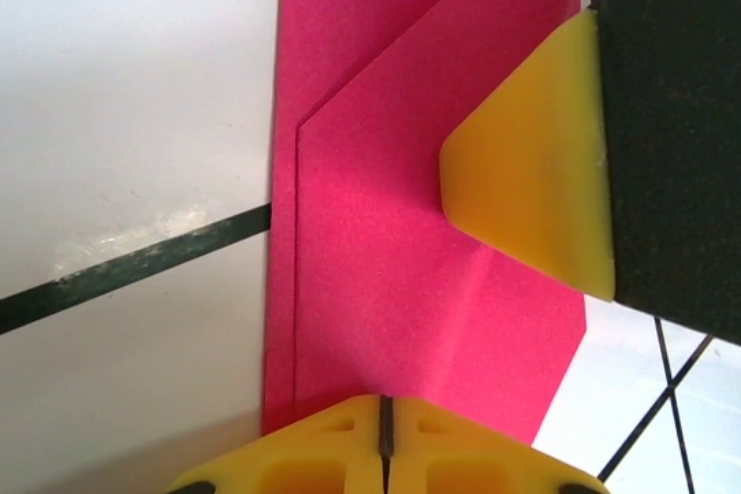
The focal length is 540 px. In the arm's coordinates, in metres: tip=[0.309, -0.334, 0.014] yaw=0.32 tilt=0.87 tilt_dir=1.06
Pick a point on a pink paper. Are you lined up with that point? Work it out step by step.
Pink paper: at (391, 304)
Spot straight below the gripper: (366, 417)
Offset right in the picture ≈ 0.004 m
Offset up in the picture ≈ 0.020 m
Picture right, in the arm's axes = (cos(yaw), sin(yaw)) = (cos(0.32), sin(0.32)) = (0.949, 0.315)
Picture up, in the arm's axes = (-sin(yaw), cos(yaw)) = (-0.315, 0.949)
Move = offset right × picture right + offset up × picture up = 0.004 × (0.949, 0.315) + 0.020 × (-0.315, 0.949) = (-0.003, 0.020) m
New position = tip + move = (0.309, -0.334) + (-0.003, 0.020) = (0.306, -0.314) m
Length of the move = √((-0.003)² + 0.020²) = 0.02022 m
Lined up (within 0.02 m)? 0.02022 ≥ 0.02, so no
